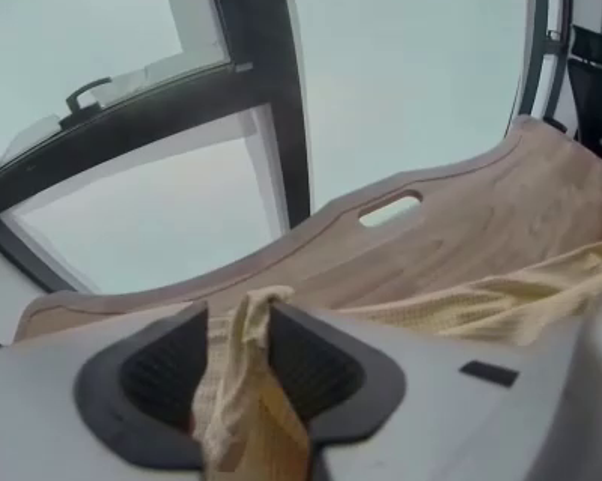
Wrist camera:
1. pixel 306,93 vs pixel 181,33, which is further away
I think pixel 306,93.
2. pixel 238,24 vs pixel 327,187, which is further away
I think pixel 327,187.
3. pixel 428,71 vs pixel 295,77, which is further away
I think pixel 428,71.
4. Give me the range from the camera to pixel 130,269. No need to be exact.
Depth: 683 mm.
